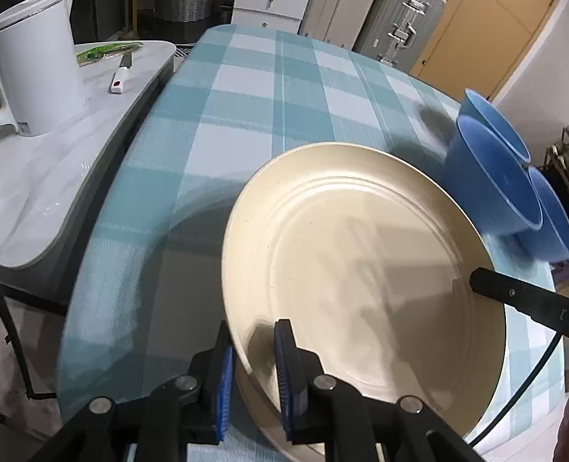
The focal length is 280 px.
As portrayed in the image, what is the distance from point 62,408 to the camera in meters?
0.11

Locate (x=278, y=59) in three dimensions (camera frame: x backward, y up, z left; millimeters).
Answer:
(-396, 278, 3)

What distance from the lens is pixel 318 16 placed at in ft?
3.67

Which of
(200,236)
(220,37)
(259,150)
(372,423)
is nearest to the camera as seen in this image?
(372,423)

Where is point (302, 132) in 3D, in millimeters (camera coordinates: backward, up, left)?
(-304, 110, -22)

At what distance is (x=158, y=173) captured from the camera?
226 millimetres

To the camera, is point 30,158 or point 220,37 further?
point 220,37

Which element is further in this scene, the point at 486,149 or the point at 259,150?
the point at 486,149

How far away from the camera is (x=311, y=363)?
0.09 metres

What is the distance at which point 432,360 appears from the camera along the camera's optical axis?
0.499 ft

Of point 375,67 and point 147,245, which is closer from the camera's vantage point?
point 147,245

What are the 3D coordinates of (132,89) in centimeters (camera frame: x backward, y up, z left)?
(-40.6, 26.1, 26.1)

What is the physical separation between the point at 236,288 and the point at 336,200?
95 mm

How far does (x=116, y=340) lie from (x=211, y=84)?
307mm

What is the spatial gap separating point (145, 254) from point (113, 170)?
0.935 feet

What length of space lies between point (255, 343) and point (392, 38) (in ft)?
5.32

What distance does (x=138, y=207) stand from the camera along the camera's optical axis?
8.05 inches

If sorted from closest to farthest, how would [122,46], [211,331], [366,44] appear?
[211,331]
[122,46]
[366,44]

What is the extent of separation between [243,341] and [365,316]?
80 millimetres

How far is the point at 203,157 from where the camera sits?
0.25 meters

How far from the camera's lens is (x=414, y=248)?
189 mm

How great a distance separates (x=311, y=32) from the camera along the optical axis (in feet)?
3.96

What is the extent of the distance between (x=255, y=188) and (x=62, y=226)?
271 millimetres
